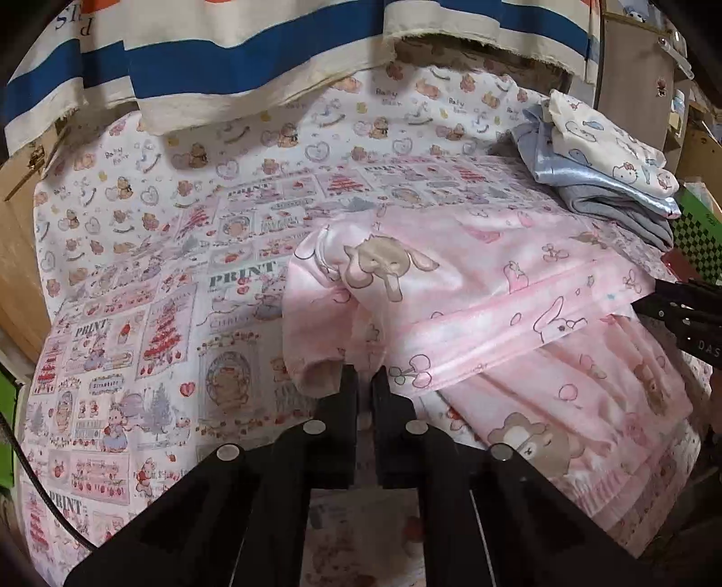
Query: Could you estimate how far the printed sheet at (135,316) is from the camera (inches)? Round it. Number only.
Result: 7
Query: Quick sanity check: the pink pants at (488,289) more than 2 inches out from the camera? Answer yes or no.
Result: yes
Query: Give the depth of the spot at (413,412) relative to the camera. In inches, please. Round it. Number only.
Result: 3
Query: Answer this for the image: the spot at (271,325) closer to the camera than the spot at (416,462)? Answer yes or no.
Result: no
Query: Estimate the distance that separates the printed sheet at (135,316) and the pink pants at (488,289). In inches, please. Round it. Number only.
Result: 10
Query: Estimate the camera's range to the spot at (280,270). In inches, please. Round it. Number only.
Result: 8
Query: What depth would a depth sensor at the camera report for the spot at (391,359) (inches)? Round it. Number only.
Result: 5
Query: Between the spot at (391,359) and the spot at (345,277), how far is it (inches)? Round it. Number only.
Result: 2
